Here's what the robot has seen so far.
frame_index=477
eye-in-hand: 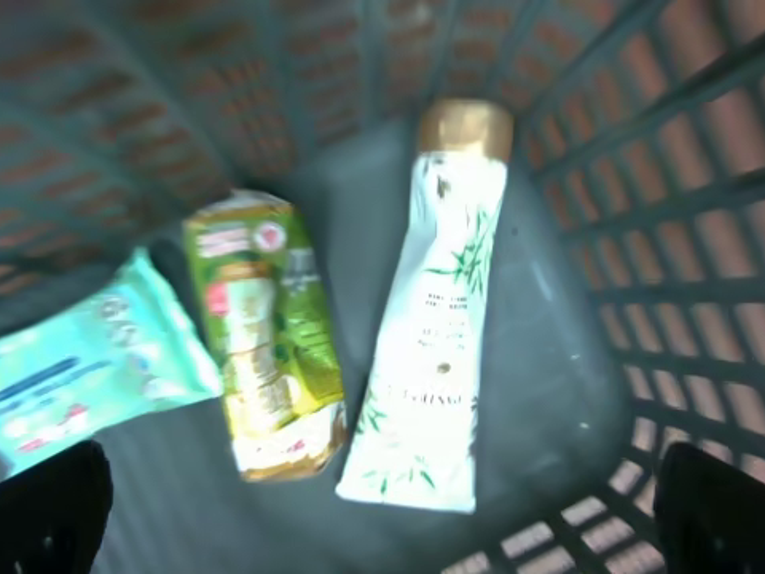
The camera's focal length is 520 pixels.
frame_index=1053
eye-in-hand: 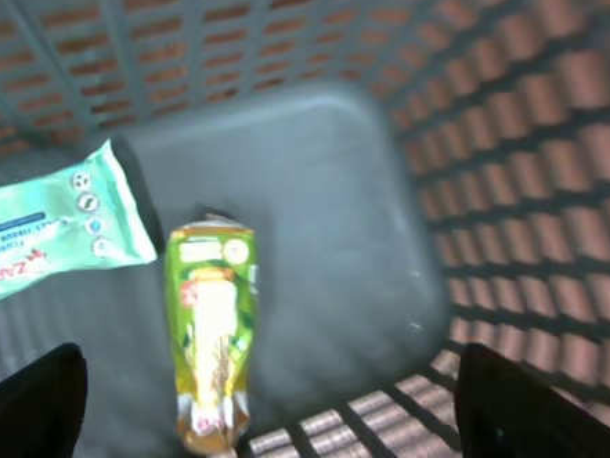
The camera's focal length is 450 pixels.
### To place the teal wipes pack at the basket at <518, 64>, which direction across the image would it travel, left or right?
right

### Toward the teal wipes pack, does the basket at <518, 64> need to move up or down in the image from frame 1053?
down

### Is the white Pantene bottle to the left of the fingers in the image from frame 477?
Nope.

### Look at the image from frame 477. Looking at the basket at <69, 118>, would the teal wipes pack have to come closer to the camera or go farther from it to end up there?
closer

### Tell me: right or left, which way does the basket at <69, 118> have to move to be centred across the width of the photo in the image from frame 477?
right

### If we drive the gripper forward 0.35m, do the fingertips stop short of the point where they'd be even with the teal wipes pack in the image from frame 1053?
Nope.

